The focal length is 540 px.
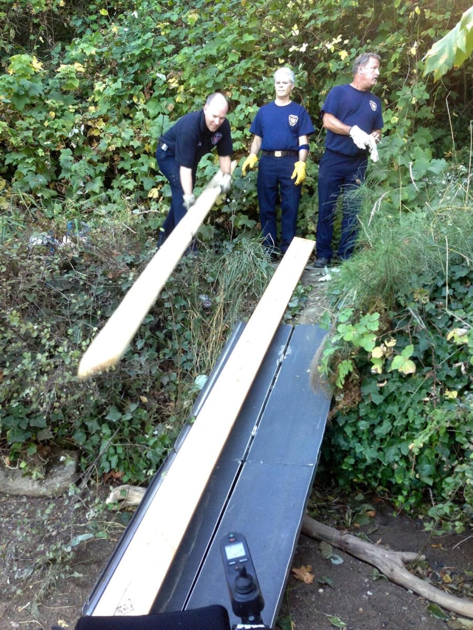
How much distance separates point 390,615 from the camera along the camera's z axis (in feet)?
9.42

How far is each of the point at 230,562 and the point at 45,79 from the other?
284 inches

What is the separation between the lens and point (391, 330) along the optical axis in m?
3.44

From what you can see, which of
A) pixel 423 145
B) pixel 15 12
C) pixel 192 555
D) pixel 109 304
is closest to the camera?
pixel 192 555

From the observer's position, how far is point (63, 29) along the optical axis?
8508 mm

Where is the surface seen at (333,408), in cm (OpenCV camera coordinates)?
(63, 61, 348)

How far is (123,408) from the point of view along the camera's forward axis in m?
3.98

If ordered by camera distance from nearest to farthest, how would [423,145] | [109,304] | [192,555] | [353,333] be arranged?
[192,555] → [353,333] → [109,304] → [423,145]

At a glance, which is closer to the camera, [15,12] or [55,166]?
[55,166]

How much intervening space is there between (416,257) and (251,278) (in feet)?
4.91

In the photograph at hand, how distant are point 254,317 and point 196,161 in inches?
60.3

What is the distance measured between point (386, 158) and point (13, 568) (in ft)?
14.2

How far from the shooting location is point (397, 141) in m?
4.92

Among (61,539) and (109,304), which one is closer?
(61,539)

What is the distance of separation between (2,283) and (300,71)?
4.23 meters

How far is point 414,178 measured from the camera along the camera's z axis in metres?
4.59

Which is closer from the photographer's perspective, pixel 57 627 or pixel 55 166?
pixel 57 627

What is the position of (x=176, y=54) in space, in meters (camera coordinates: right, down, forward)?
(-0.80, -3.48, 7.14)

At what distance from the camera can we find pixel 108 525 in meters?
3.47

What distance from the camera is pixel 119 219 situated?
4.85 m

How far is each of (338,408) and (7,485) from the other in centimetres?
239

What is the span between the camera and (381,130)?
16.2 ft

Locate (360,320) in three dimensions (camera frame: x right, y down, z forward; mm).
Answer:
(777, 34, 3350)
